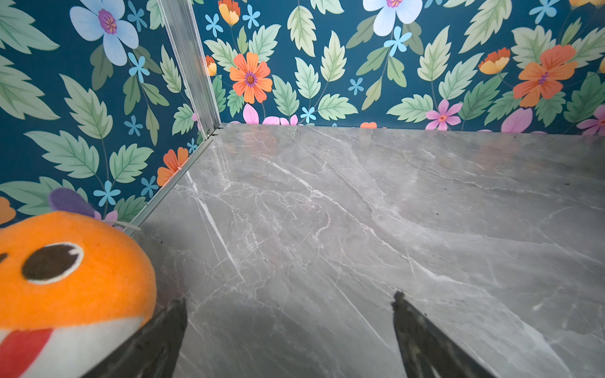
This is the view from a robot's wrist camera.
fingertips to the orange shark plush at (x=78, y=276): 12 cm
